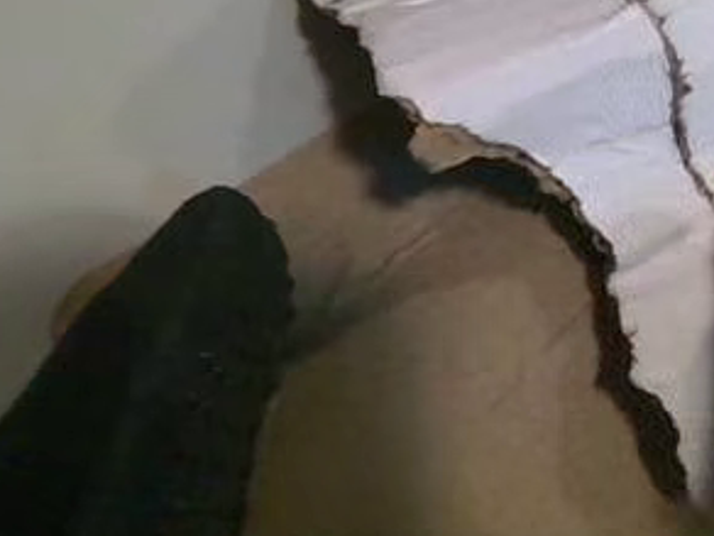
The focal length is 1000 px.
Q1. Who's farther from the camera here, point (121,373) or point (492,50)? Answer in a sentence.
A1. Comparing how far point (121,373) and point (492,50) are from the camera, the farther is point (492,50).

Q2. Who's farther from the camera here, point (13,140) or point (11,417)? Answer in a sentence.
A2. Comparing how far point (13,140) and point (11,417) are from the camera, the farther is point (13,140).

Q3. Could you check if point (321,270) is closer to the camera than 0.2 m?
A3. Yes.

Q4. So how far away from us is point (563,143) in this picture? Use meters. Answer in a sentence.
A4. Looking through the camera, point (563,143) is about 0.105 m away.

Q5. Find the real distance, not the image one, between point (492,50) and point (563,143). Use meters. Answer in a sentence.
A5. The Euclidean distance from point (492,50) to point (563,143) measures 0.013 m.

